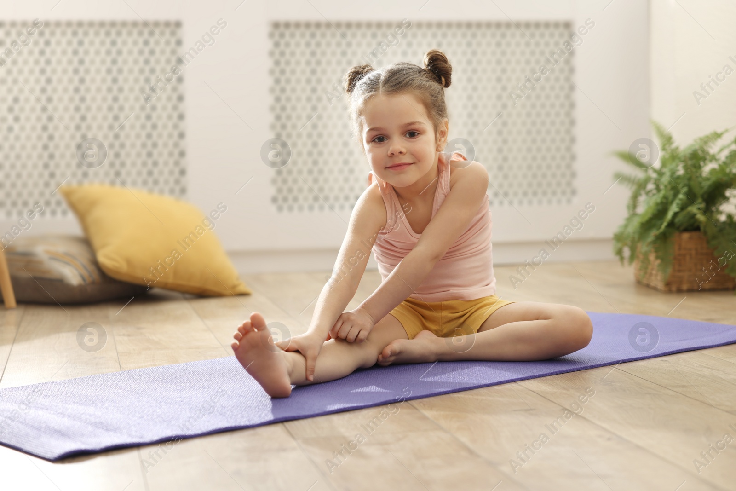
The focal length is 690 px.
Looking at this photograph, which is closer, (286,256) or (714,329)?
(714,329)

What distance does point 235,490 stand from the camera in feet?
2.28

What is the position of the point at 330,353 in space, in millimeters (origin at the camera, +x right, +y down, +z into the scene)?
(-59, 170, 1084)

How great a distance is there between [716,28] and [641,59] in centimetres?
47

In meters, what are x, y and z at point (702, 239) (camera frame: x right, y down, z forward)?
(0.96, -0.02, 1.99)

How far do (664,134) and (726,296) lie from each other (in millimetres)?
563

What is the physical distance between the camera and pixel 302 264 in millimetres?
2588

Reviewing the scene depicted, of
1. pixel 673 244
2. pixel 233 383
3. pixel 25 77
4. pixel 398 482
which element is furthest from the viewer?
pixel 25 77

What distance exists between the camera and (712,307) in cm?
172

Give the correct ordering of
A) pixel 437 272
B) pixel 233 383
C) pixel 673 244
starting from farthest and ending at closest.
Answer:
pixel 673 244
pixel 437 272
pixel 233 383

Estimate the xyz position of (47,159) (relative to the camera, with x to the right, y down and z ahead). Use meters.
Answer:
(-1.10, -0.29, 2.37)

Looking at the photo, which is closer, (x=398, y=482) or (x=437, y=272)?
(x=398, y=482)

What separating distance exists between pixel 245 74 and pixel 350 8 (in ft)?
1.52

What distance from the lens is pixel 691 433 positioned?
0.83 metres

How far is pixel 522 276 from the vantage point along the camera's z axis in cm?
233

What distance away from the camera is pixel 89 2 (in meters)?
2.37

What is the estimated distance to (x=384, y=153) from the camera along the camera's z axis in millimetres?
1167

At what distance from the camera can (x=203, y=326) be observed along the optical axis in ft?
5.29

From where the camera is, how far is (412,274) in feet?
3.80

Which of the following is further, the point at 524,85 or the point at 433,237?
the point at 524,85

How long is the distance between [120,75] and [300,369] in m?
1.77

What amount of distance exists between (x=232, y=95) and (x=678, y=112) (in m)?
1.60

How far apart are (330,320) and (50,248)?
1.22m
